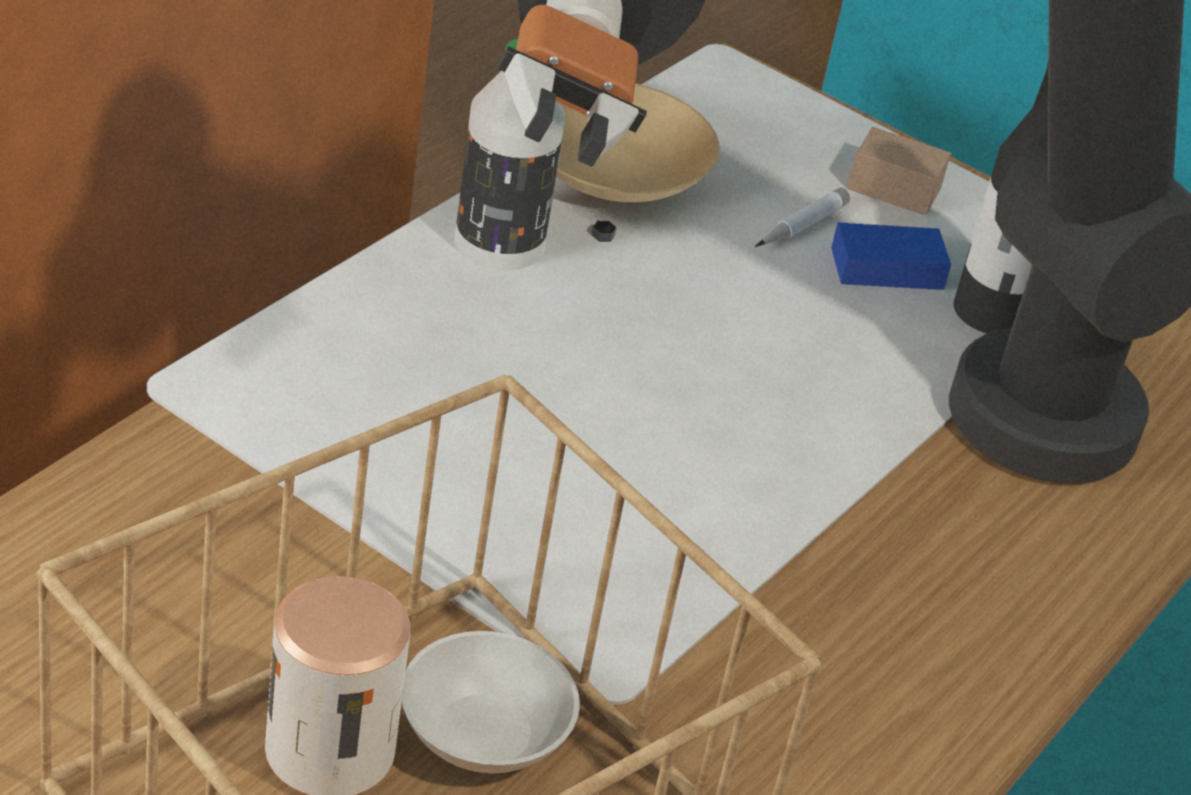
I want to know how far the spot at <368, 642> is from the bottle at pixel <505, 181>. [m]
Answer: Estimated: 0.5 meters.
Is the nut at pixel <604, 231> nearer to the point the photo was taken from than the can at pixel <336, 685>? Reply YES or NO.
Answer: NO.
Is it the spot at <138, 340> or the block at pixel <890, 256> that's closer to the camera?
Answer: the block at pixel <890, 256>
